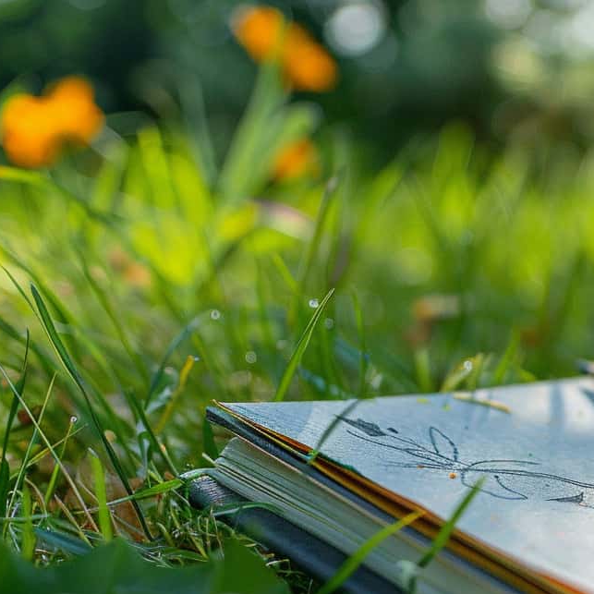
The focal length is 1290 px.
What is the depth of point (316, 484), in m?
0.266
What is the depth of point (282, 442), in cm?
26.9
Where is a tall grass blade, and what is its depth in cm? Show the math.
Location: (81, 389)
Opposite edges: (32, 284), (143, 518)
Size in pixels = √((143 - 32)² + (518 - 284)²) = 259 px
Actual size ≈ 6.0 cm
Depth = focal length · actual size / size in pixels = 1290 · 6.0 / 259 = 29.9 cm
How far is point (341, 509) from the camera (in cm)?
26.4
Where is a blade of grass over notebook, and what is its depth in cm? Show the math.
Location: (302, 346)
Opposite edges: (275, 400), (330, 288)
Size in pixels = √((330 - 275)² + (400 - 288)²) = 125 px
Actual size ≈ 2.9 cm
Depth = focal length · actual size / size in pixels = 1290 · 2.9 / 125 = 29.9 cm
